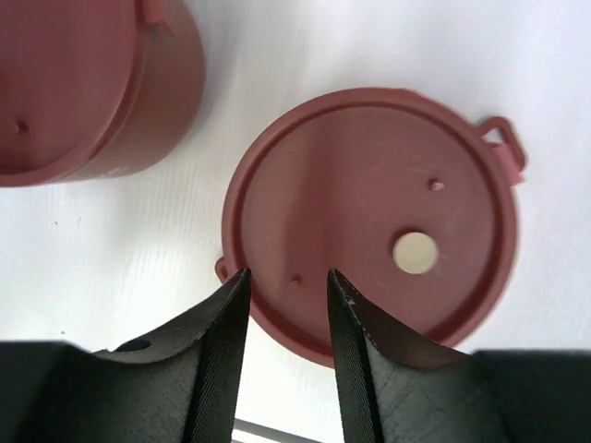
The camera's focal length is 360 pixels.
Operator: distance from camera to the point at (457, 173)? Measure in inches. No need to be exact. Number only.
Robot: 7
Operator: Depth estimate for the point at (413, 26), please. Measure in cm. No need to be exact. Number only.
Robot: 23
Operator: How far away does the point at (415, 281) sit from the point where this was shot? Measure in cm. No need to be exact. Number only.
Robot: 19
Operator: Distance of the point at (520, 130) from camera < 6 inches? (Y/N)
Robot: N
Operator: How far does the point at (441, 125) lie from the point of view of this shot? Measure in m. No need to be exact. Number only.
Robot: 0.17
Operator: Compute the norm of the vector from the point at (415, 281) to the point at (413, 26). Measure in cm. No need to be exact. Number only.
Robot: 16
